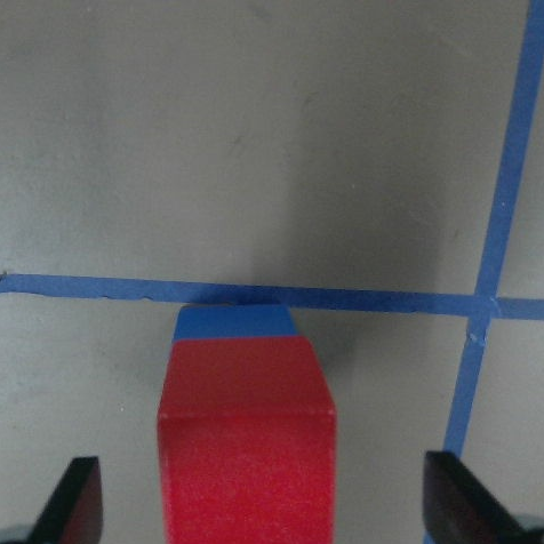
Prompt: What left-right and up-down translation of the end effector aligns it with the red block seen at [246, 410], leaving depth alone? Roughly is fine.
Response: 0 centimetres to the left; 2 centimetres up

